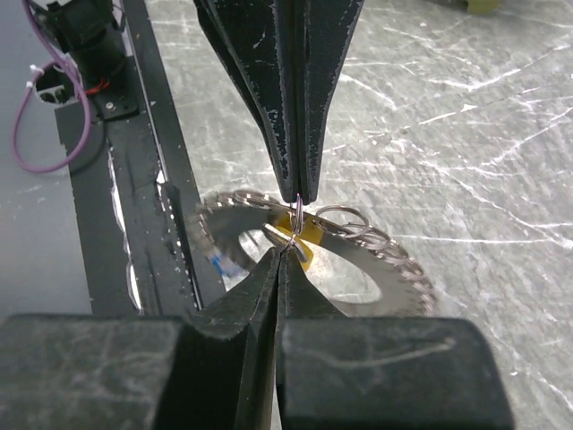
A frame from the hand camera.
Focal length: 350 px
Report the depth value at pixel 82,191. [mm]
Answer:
462 millimeters
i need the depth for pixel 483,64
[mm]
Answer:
559 millimeters
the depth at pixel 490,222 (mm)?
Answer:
458 millimeters
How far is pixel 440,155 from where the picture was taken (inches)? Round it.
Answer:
19 inches
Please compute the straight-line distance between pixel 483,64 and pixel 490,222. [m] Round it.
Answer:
0.28 meters
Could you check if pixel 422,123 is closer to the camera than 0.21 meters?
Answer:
no
